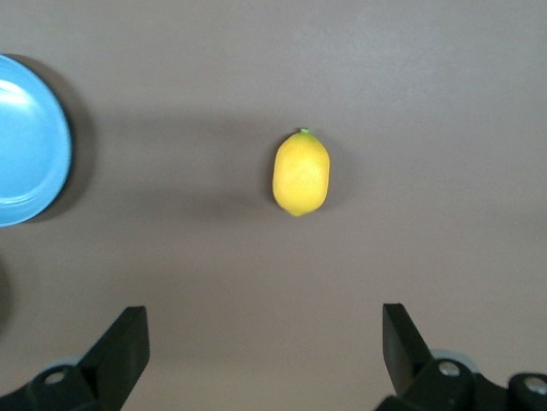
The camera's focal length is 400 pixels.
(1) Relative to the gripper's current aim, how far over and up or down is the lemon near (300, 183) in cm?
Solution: 2.2 right; 1.2 up
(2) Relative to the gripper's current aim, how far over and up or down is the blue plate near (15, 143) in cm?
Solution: 30.5 left; 5.1 up
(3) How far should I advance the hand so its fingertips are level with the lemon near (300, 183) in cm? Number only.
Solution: 25.2
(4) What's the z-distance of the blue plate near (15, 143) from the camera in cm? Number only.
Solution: 45.5
